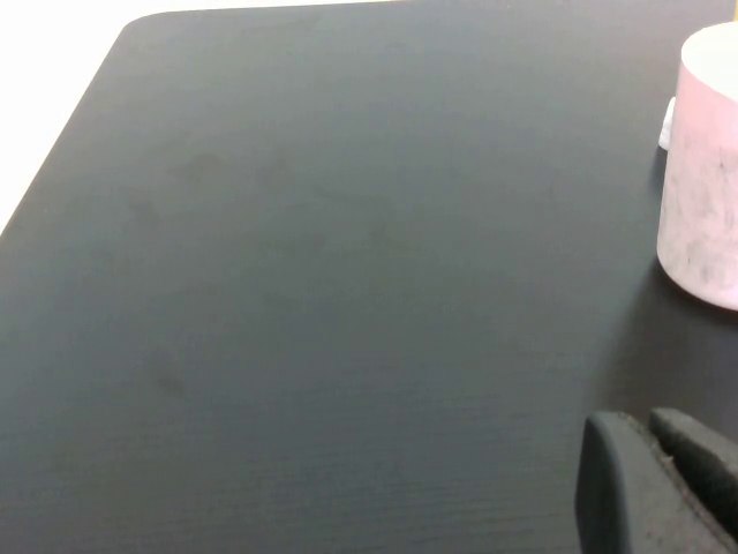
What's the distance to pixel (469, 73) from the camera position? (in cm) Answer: Approximately 45.7 centimeters.
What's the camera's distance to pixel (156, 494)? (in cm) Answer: Approximately 23.0 centimeters.
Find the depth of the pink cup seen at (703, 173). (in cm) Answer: Approximately 27.2 centimeters.
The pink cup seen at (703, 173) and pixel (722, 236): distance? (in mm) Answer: Approximately 26 millimeters.
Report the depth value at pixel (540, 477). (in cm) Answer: Approximately 22.9 centimeters.
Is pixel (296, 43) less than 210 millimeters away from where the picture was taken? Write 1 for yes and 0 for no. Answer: 0
